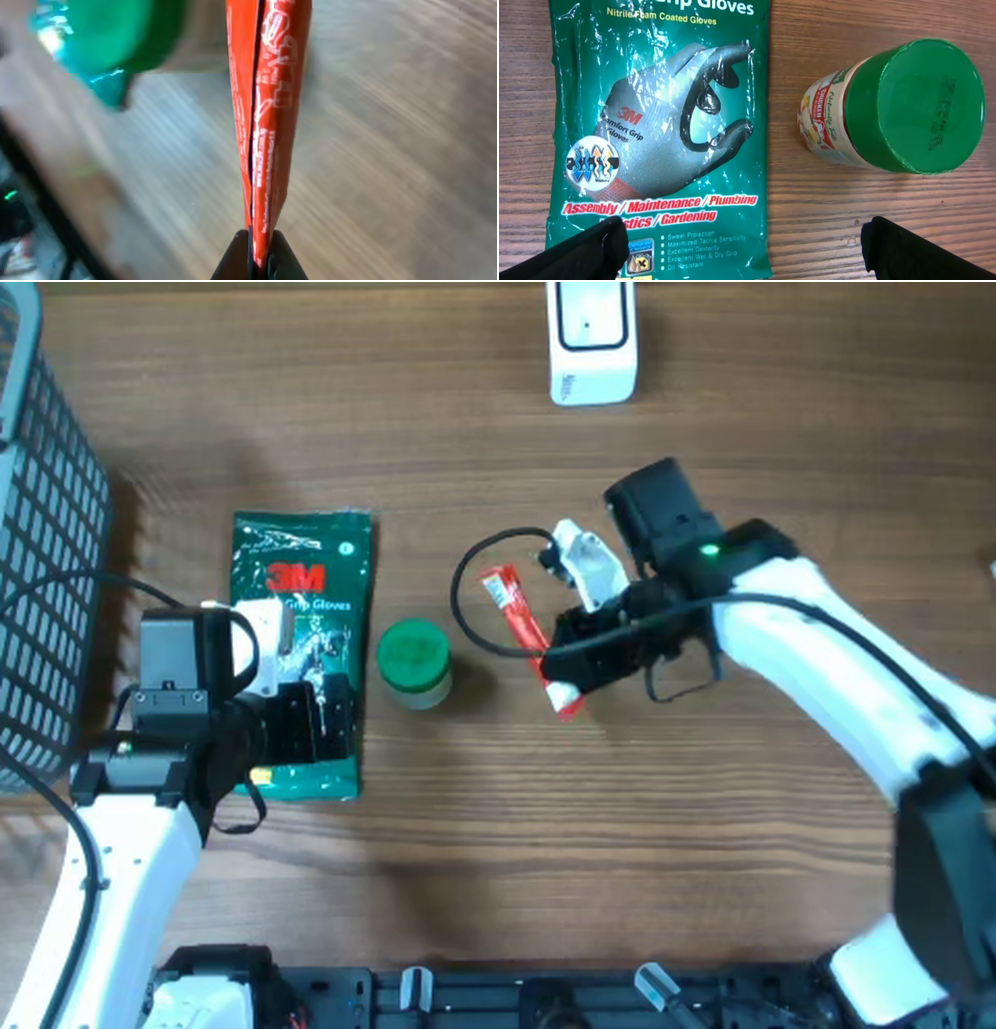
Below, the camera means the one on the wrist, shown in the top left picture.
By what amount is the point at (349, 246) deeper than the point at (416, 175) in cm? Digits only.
2.6
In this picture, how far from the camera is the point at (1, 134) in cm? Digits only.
40.7
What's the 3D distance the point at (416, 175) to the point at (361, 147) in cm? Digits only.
2.8
